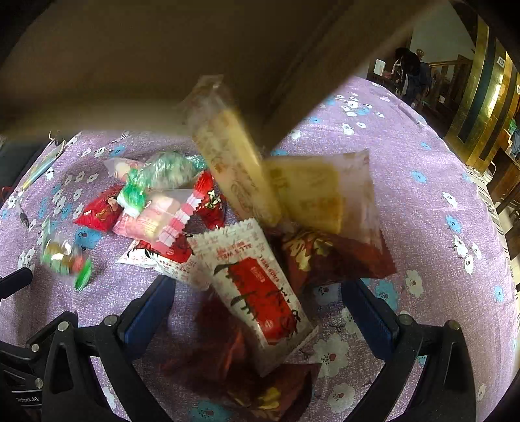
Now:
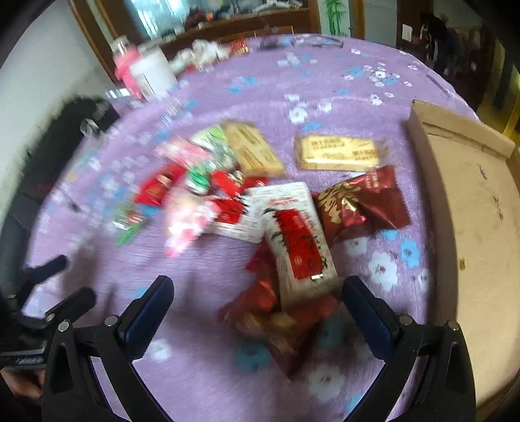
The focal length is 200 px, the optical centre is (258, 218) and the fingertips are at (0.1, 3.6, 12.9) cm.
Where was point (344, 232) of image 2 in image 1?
[314, 280]
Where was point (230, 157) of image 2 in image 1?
[184, 172]
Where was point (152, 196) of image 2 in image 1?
[97, 219]
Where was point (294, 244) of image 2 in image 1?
[261, 306]
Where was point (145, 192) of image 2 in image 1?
[90, 213]
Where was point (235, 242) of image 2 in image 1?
[181, 286]
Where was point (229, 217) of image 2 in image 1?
[173, 252]
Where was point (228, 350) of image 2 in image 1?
[179, 410]
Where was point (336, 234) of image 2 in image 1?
[304, 282]
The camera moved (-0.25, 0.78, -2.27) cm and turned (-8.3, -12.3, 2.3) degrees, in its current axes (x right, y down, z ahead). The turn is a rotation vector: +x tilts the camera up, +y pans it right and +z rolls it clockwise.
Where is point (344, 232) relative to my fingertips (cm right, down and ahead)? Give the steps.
Match in image 1: (314, 280)
Lens distortion: too large to triangulate
Depth: about 11.9 cm
Right of the camera: about 5.5 cm
Down from the camera: about 0.9 cm
Offset = (right, down, depth) - fingertips = (5.5, 0.9, 11.9) - (0.1, 3.6, 12.9) = (5.4, -2.7, -1.0) cm
Would closing now pinch that exact spot? no
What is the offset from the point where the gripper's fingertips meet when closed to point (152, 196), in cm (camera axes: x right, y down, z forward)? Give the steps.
Match in image 1: (97, 219)
Lens distortion: too large to triangulate
Depth: about 16.4 cm
Right of the camera: about -9.7 cm
Down from the camera: about -1.9 cm
Offset = (right, down, depth) - fingertips = (-9.7, -1.9, 16.4) - (0.1, 3.6, 12.9) = (-9.8, -5.5, 3.5) cm
Would closing now pinch that exact spot? no
